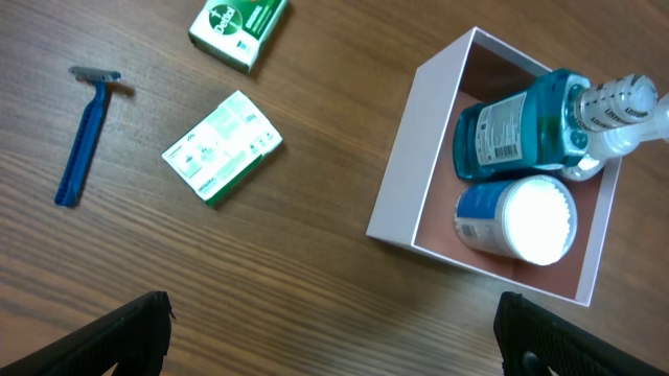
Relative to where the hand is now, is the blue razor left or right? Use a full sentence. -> Relative to the gripper, the blue razor is on the left.
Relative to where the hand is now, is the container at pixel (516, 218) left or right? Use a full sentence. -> Relative to the gripper, the container at pixel (516, 218) is on the right.
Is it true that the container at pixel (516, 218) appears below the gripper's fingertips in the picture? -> No.
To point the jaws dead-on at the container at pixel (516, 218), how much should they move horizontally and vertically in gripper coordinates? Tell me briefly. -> Shift 15.9 cm right and 8.1 cm down.
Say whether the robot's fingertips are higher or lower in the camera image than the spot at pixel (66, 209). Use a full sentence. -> In the camera image, the robot's fingertips appear lower than the spot at pixel (66, 209).
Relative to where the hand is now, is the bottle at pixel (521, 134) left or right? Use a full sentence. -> Relative to the gripper, the bottle at pixel (521, 134) is on the right.
